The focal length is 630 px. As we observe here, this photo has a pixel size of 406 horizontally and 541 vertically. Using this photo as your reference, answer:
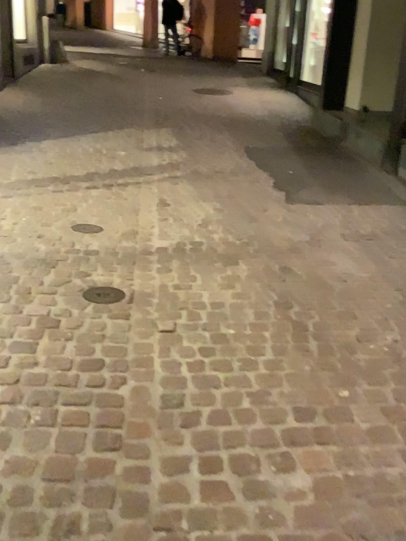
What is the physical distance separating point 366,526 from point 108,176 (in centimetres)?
375

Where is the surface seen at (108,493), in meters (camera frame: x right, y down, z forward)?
(-0.27, 0.64, 1.82)

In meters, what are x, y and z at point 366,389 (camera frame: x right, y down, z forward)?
(0.62, 0.45, 2.33)

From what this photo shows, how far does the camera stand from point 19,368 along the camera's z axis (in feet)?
7.77

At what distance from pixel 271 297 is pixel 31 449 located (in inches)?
57.7

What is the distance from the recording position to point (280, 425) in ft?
6.98

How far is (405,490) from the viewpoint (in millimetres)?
1851

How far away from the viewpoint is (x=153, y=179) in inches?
195

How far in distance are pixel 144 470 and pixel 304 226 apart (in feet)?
8.04

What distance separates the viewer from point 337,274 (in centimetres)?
334

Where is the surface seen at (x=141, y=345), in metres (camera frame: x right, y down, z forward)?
(-0.25, 0.31, 2.61)

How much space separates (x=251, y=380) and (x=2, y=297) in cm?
123

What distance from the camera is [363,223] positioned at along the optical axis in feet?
13.5

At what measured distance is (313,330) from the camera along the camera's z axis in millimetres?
2761

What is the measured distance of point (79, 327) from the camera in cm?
270

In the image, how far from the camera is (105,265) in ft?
10.9

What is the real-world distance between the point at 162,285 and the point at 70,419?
1141 millimetres
